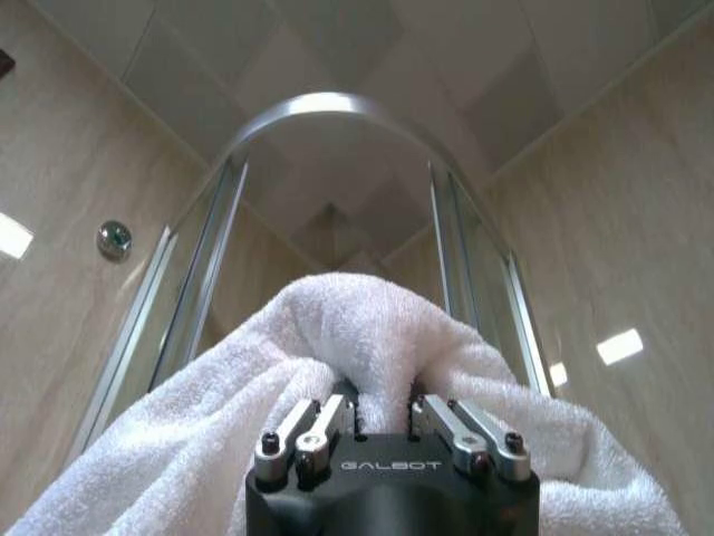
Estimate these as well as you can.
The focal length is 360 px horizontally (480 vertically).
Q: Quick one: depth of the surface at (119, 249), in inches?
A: roughly 45.3 in
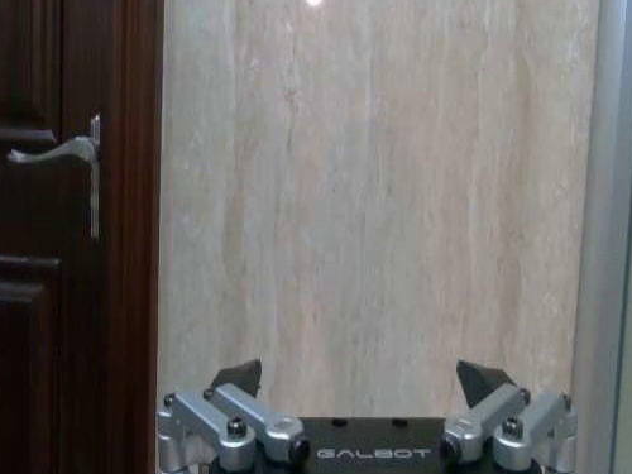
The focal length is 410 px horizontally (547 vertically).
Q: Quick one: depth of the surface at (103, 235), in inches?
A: roughly 19.3 in
